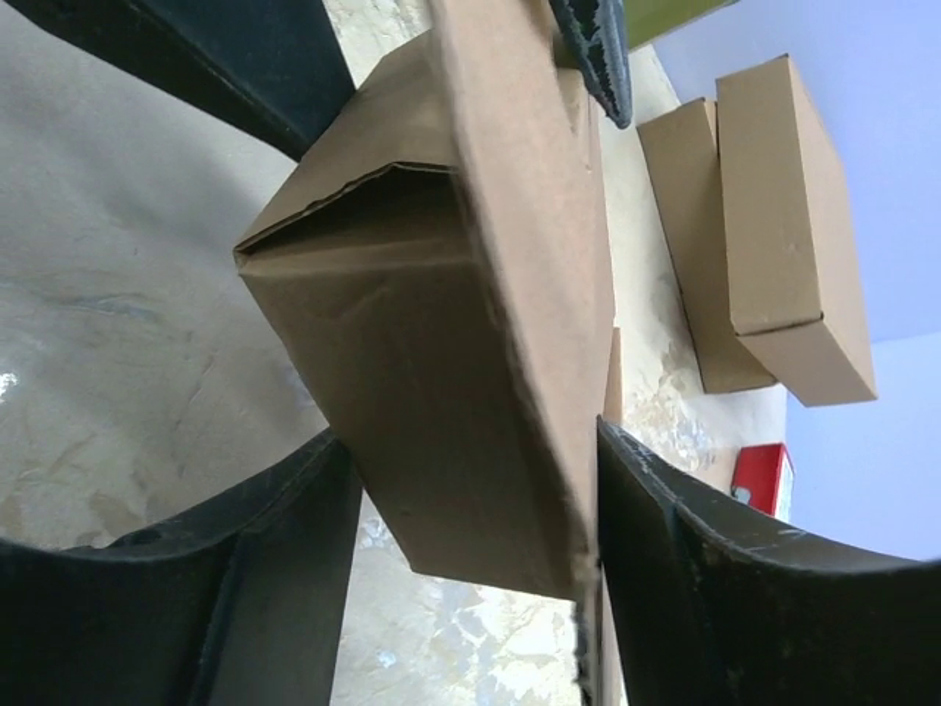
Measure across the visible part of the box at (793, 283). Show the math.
Physical size ≈ 30.9 cm
Edges: (762, 65), (811, 404)
Apparent size = √((811 - 762)² + (404 - 65)²) = 343 px
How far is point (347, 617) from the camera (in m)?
0.112
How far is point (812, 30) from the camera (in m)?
0.555
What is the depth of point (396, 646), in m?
0.241
